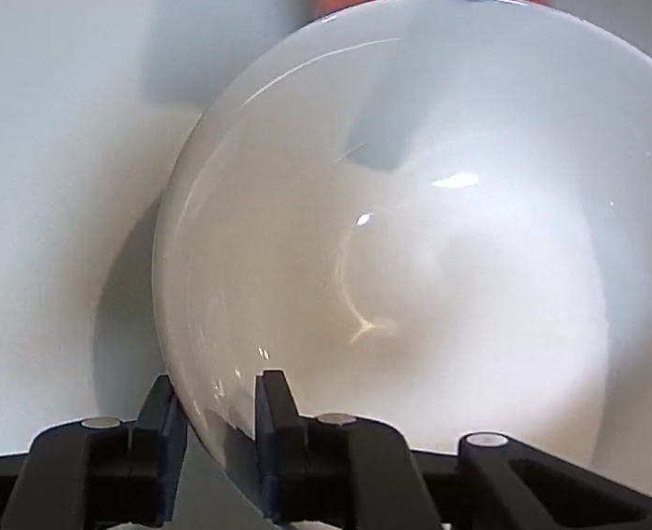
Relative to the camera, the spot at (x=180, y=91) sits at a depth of 0.246 metres.
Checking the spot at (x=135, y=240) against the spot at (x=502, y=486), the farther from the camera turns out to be the spot at (x=135, y=240).
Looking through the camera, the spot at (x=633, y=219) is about 0.201 metres away.
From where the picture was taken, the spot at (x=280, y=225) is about 0.192 metres away.
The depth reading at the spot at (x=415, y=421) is 0.203 metres.
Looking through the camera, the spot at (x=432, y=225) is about 0.216 metres away.
